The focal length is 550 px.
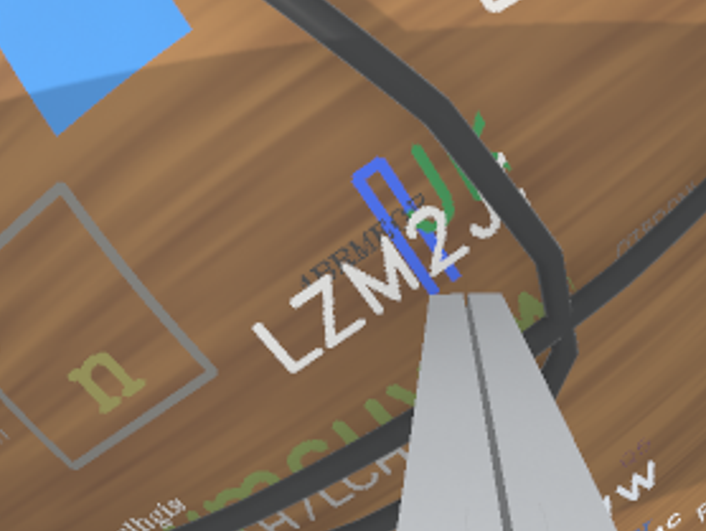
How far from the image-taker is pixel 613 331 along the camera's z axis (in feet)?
0.375

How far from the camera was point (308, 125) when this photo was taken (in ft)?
0.293

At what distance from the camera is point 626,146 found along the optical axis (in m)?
0.100

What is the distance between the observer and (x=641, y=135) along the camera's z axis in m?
0.100

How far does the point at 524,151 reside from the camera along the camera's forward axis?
97 millimetres

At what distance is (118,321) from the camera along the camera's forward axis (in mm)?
95

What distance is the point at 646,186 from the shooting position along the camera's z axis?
0.104 m

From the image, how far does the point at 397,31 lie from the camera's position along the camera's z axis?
8.6 cm

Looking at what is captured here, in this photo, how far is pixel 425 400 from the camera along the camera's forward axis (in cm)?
7.0
